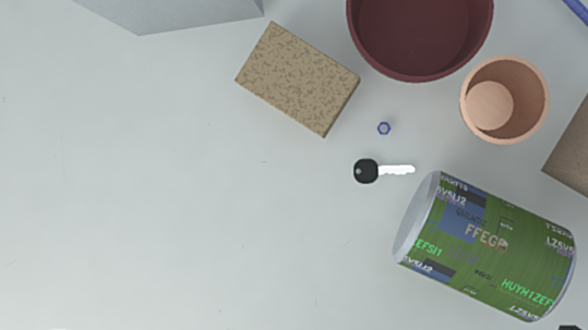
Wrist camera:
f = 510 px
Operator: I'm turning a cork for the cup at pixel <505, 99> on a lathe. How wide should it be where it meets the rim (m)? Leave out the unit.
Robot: 0.06
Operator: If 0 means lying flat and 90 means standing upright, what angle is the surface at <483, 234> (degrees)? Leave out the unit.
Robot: 15
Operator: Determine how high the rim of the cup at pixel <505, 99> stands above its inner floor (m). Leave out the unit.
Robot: 0.04
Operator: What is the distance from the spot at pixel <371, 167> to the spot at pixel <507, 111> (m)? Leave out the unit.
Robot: 0.11
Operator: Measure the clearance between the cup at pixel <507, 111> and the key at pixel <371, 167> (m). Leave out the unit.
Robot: 0.05
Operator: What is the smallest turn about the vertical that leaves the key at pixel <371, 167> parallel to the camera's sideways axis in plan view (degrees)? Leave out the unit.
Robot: 2
